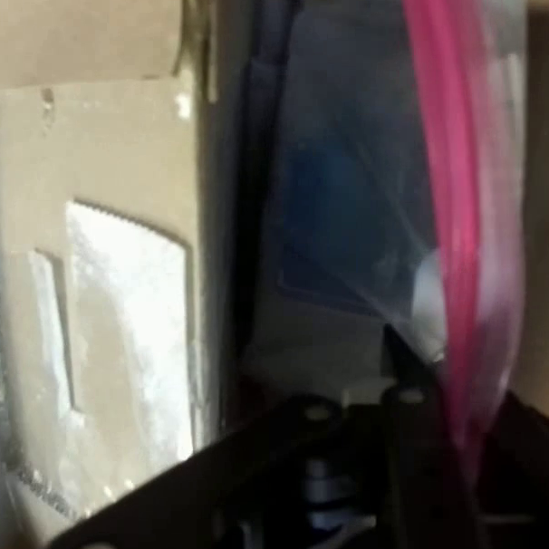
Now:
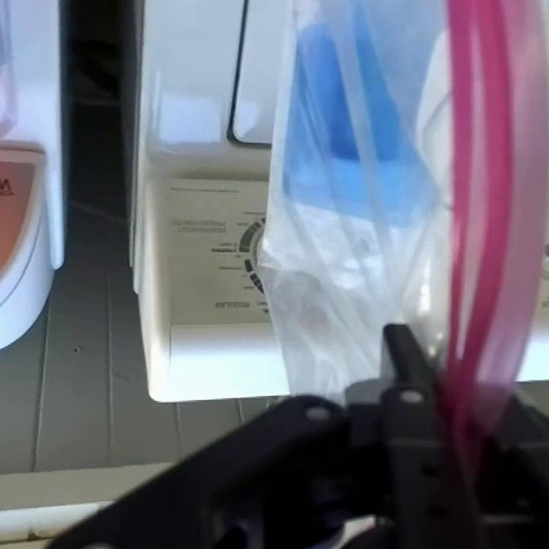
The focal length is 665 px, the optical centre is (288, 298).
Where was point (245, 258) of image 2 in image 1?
out of view
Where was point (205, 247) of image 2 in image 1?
out of view
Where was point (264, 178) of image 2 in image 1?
out of view
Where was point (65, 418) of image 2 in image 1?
out of view
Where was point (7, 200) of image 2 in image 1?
out of view
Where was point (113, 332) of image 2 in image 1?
out of view
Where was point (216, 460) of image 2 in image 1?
on the gripper
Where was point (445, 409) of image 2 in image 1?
on the gripper
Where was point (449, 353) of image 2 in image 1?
on the gripper
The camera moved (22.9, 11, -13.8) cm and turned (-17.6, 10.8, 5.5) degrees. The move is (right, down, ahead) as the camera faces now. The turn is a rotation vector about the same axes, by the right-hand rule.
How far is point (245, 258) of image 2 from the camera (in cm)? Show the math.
Match in image 1: out of view, so can't triangulate
Depth ≈ 59.0 cm
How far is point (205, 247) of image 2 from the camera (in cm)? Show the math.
Match in image 1: out of view, so can't triangulate
Depth ≈ 57.7 cm
